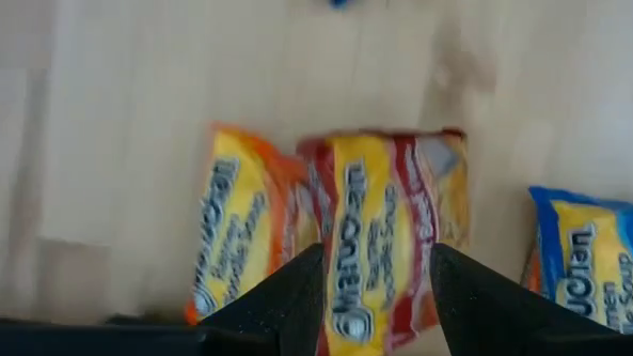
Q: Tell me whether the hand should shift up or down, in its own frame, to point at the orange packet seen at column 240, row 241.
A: down
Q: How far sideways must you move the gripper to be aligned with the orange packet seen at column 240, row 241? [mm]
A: left 69
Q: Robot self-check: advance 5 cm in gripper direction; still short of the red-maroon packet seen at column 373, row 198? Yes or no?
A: Yes
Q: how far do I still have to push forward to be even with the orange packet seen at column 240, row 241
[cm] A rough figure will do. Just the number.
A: 8
